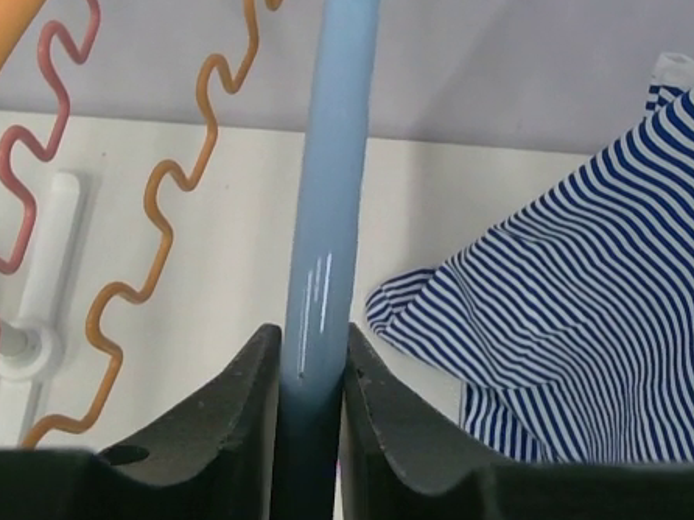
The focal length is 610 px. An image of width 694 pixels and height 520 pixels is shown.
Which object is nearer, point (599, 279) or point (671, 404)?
point (671, 404)

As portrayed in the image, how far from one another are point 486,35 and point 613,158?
236 mm

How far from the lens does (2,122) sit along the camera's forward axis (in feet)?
2.136

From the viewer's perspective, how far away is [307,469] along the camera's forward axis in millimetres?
106

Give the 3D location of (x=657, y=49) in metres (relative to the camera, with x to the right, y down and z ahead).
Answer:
(0.271, -0.185, 0.536)

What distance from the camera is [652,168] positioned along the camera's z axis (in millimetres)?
326

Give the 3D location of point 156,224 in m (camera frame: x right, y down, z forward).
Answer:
(-0.194, -0.036, 0.610)

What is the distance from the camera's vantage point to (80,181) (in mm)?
630

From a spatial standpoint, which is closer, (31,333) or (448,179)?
(31,333)

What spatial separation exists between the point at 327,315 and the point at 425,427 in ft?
0.112

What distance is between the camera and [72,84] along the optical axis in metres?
0.622

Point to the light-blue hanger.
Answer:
(335, 148)

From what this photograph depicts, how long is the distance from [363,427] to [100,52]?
590mm

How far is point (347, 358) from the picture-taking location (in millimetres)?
115

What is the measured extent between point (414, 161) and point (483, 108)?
0.295ft

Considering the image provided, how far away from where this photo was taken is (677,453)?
0.377 metres

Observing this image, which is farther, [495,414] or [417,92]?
[417,92]

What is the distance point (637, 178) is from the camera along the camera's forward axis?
13.25 inches
